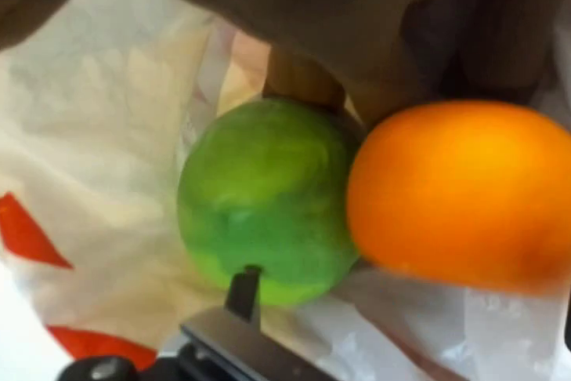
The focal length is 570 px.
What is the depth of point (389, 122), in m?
0.18
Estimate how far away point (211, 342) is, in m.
0.11
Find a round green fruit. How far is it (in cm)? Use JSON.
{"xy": [261, 209], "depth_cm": 19.1}
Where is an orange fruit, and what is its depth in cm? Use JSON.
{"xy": [473, 190], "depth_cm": 16.2}
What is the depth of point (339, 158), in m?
0.20
